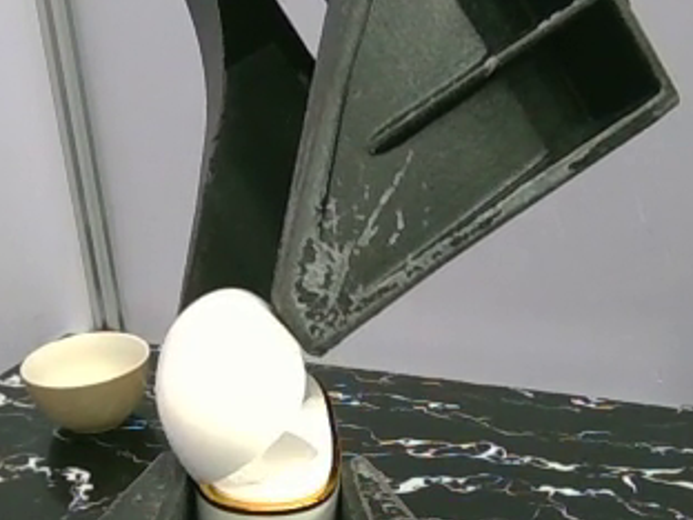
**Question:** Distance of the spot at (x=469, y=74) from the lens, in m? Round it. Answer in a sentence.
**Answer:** In this image, the depth of the spot at (x=469, y=74) is roughly 0.16 m.

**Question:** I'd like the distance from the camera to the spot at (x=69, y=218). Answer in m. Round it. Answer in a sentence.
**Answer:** The z-distance from the camera to the spot at (x=69, y=218) is 0.98 m.

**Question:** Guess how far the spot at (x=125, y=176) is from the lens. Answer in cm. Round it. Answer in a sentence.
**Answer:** From where the picture was taken, the spot at (x=125, y=176) is about 96 cm away.

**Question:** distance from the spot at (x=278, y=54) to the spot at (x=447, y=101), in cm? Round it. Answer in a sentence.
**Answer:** The actual distance between the spot at (x=278, y=54) and the spot at (x=447, y=101) is close to 8 cm.

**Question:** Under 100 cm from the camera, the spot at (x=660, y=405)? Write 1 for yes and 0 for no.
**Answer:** 1

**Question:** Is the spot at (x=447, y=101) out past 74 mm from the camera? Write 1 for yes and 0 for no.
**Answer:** 1

